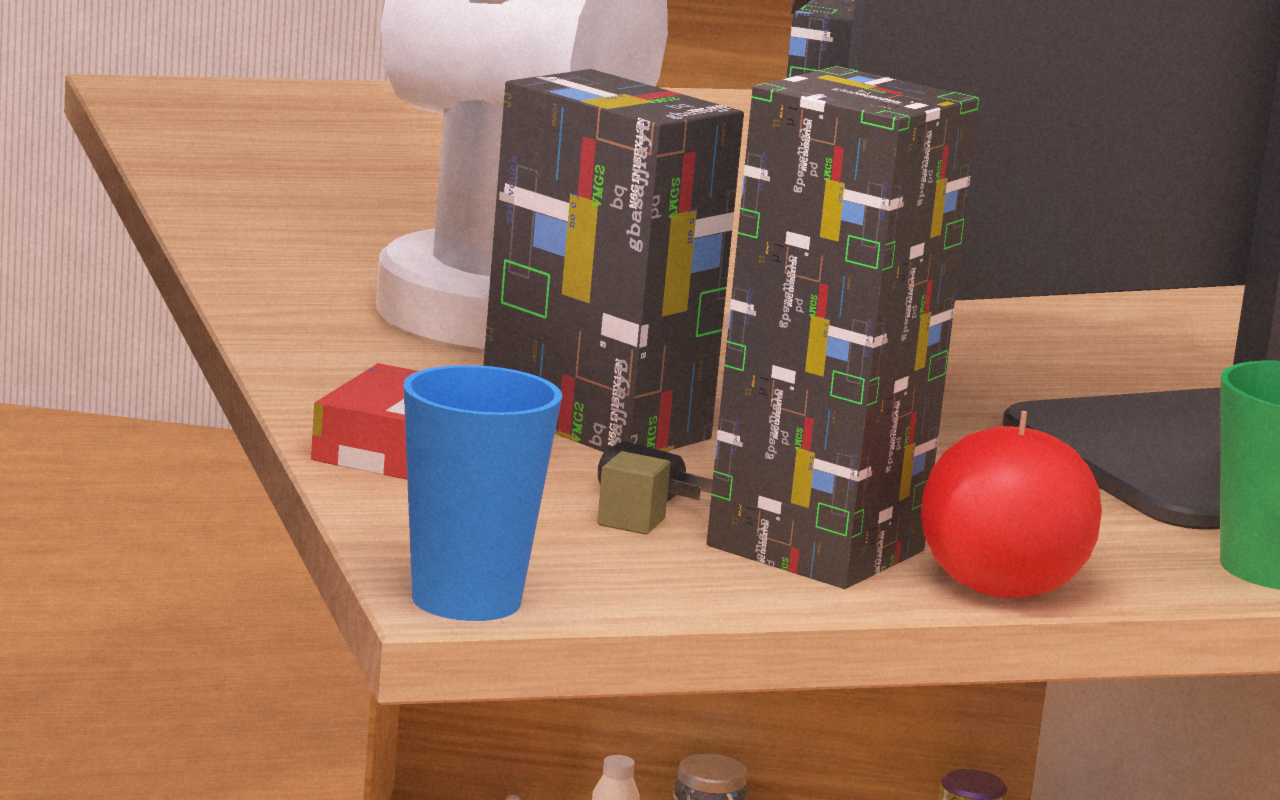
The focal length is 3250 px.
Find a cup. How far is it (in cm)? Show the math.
Location: (475, 485)
Endpoints: (483, 366), (483, 620)
Size in pixels = 620 - 366 = 254 px
Real size ≈ 10.8 cm
Depth = focal length * real size / size in pixels = 3250 * 10.8 / 254 = 138.2 cm
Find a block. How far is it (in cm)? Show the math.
Location: (633, 492)
Endpoints: (629, 531), (637, 454)
Size in pixels = sqrt((637 - 629)^2 + (531 - 454)^2) = 77 px
Real size ≈ 3.5 cm
Depth = focal length * real size / size in pixels = 3250 * 3.5 / 77 = 147.7 cm
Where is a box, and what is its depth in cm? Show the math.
Location: (614, 253)
Endpoints: (589, 446), (626, 79)
Size in pixels = sqrt((626 - 589)^2 + (446 - 79)^2) = 369 px
Real size ≈ 17.9 cm
Depth = focal length * real size / size in pixels = 3250 * 17.9 / 369 = 157.7 cm
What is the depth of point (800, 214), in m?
1.393
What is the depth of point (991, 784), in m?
3.204
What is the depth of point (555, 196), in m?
1.561
